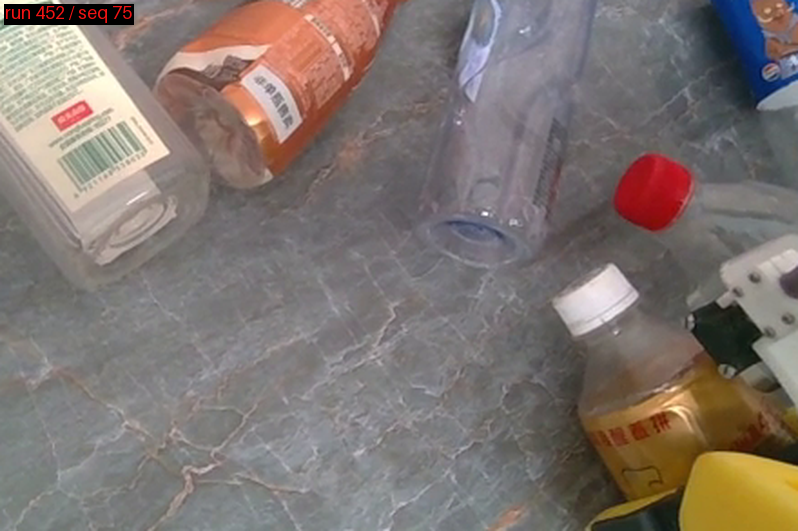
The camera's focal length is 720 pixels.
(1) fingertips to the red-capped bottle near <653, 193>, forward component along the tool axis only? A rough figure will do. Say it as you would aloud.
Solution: Two hundred four millimetres
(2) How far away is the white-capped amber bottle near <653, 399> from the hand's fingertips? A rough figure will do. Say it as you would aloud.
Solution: Two hundred thirteen millimetres
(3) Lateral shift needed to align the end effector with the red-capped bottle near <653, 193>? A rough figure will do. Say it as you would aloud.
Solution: One hundred thirty-five millimetres to the right
